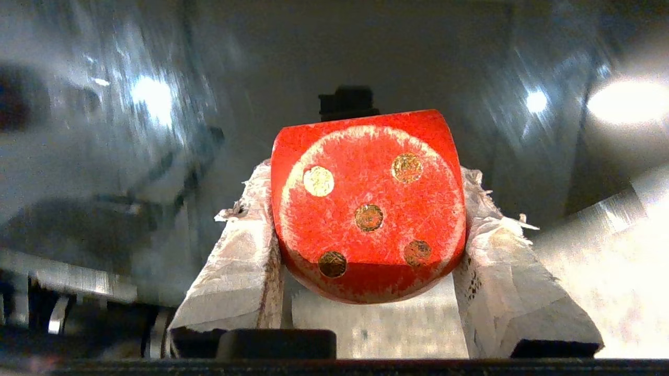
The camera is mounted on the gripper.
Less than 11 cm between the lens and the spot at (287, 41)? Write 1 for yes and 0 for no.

0

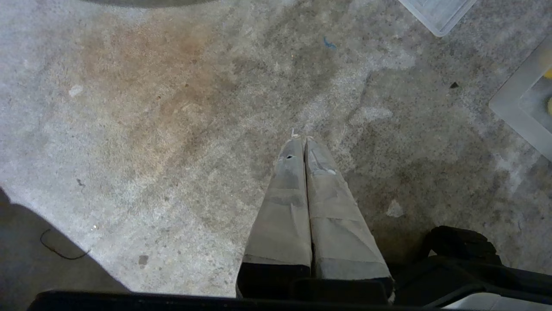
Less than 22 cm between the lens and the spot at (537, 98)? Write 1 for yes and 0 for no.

0

